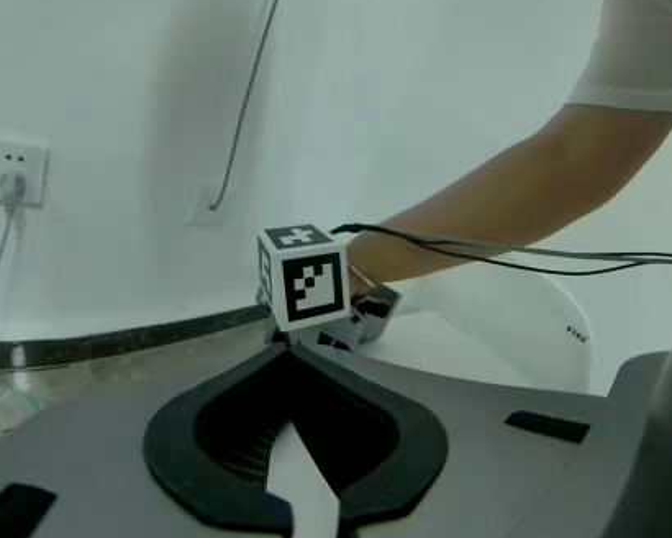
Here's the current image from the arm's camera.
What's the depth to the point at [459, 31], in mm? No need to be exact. 674 millimeters
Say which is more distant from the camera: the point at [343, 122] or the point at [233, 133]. the point at [343, 122]
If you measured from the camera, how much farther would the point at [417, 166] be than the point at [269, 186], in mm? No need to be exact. 315 millimeters
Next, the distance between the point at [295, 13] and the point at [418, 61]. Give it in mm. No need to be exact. 560 millimeters
